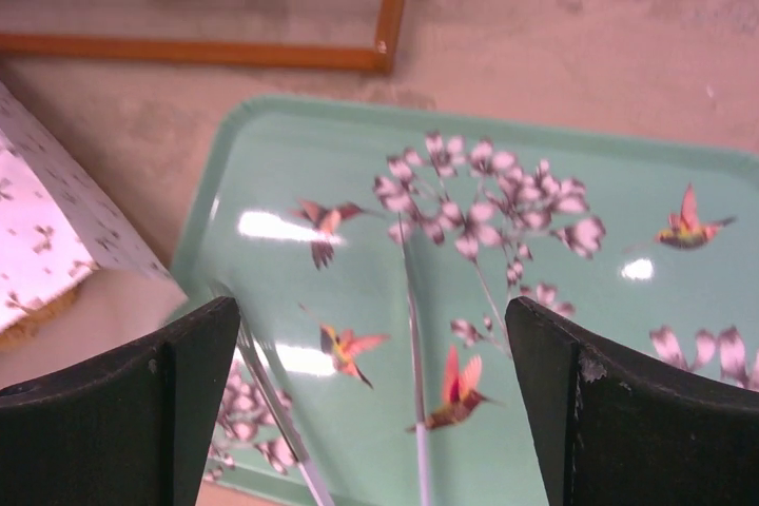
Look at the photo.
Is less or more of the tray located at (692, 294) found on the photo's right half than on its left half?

more

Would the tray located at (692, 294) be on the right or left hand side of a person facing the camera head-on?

left

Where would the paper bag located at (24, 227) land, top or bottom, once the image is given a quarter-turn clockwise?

top

